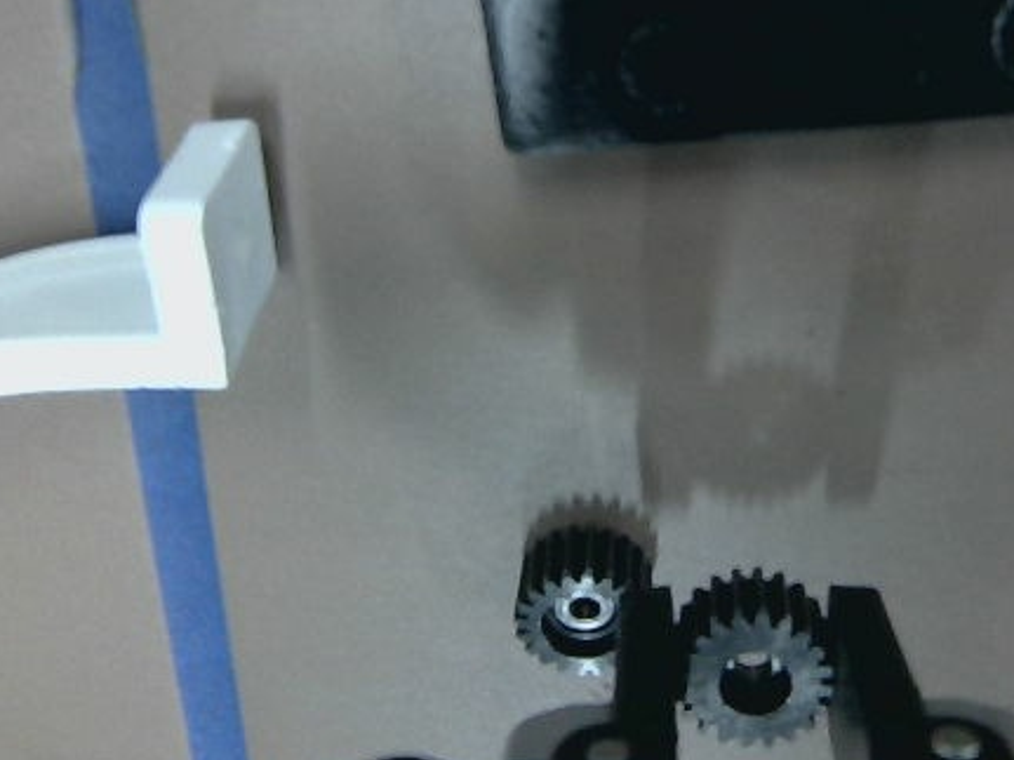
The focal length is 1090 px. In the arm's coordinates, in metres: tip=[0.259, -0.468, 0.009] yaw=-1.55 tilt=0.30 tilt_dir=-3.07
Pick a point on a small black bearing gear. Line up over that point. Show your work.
Small black bearing gear: at (749, 676)
Where the gripper would land: (749, 654)
Gap right in the picture ≈ -0.001 m
Gap up in the picture ≈ 0.007 m (measured in the arm's xy plane; from this camera angle, the point appears below the landing spot)
Picture right, in the arm's axes = (cos(yaw), sin(yaw)) = (cos(-1.55), sin(-1.55)) = (0.021, -1.000)
Picture up, in the arm's axes = (-sin(yaw), cos(yaw)) = (1.000, 0.021)
Move = gap right · picture right + gap up · picture up = -0.001 · (0.021, -1.000) + 0.007 · (1.000, 0.021) = (0.007, 0.001) m
New position = tip + move = (0.259, -0.468) + (0.007, 0.001) = (0.266, -0.467) m
Length of the move = √(0.007² + 0.001²) = 0.007 m
Lined up before moving (within 0.02 m)? 0.007 < 0.02, so yes
